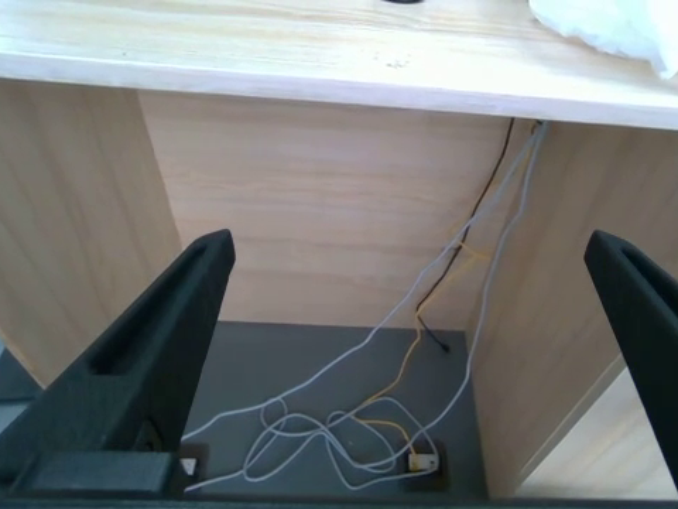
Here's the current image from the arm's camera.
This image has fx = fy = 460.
From the lens, the spot at x=404, y=181 is about 1.00 metres away.
The photo places the spot at x=438, y=208 at a depth of 1.05 metres.
The spot at x=188, y=212 lies at a distance from the spot at x=555, y=433 of about 0.88 metres.
